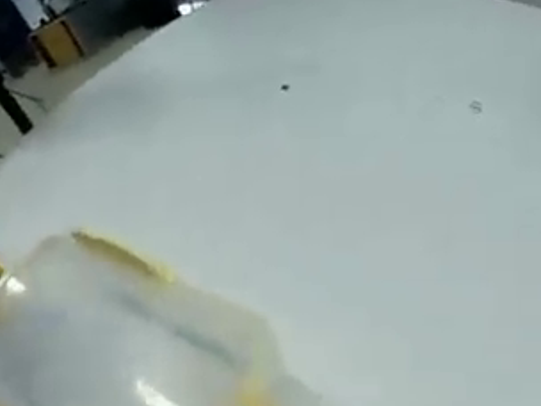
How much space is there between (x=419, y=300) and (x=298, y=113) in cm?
23.7

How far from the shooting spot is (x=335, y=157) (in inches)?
12.50

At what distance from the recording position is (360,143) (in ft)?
1.07

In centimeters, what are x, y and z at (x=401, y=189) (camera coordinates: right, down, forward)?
(9.9, -1.4, 27.5)

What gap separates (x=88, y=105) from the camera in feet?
1.98

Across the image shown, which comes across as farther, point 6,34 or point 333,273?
point 6,34

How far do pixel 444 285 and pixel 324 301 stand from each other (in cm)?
7.6

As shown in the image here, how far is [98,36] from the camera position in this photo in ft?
14.93

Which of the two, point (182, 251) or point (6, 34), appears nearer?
point (182, 251)

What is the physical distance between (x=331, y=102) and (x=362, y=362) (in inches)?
10.89

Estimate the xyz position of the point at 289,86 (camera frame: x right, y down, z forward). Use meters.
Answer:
(0.028, -0.139, 0.438)

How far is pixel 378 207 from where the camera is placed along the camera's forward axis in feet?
0.88

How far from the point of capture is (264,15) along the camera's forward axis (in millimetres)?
729

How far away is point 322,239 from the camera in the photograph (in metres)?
0.26

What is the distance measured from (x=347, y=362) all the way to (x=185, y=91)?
0.43 metres

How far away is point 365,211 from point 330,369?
11.9 centimetres

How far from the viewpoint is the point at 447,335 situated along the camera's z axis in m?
0.19

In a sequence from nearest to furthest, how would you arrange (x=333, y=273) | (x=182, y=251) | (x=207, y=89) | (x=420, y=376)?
(x=420, y=376), (x=333, y=273), (x=182, y=251), (x=207, y=89)

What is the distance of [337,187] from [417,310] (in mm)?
117

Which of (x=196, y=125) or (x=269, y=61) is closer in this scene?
(x=196, y=125)

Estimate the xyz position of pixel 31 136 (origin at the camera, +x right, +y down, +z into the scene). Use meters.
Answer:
(-0.438, -0.151, 0.611)

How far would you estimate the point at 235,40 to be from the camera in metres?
0.63

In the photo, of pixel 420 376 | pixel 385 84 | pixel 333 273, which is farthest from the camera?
pixel 385 84
